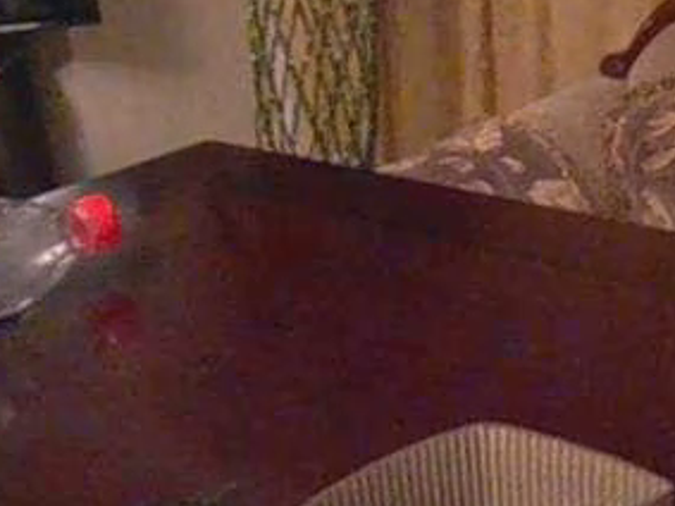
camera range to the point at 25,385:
45.2 centimeters
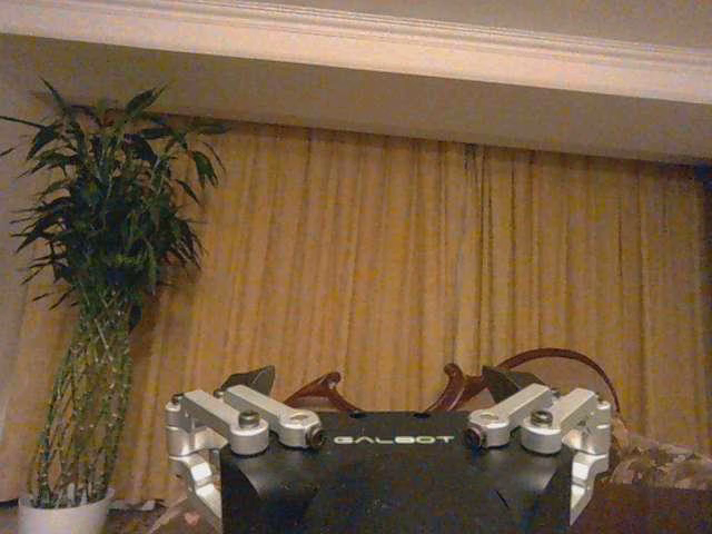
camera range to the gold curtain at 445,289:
264.8 centimeters
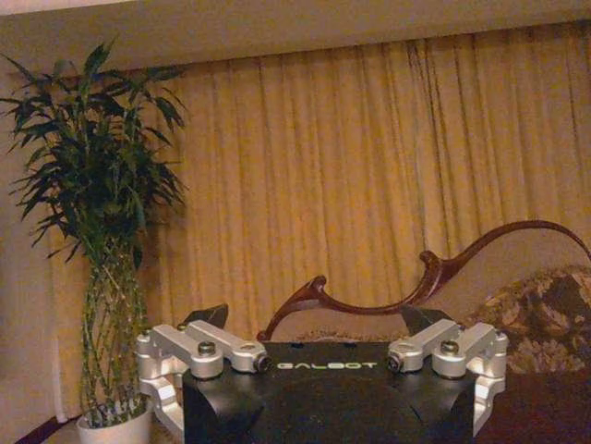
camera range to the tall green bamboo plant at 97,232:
171.6 centimeters
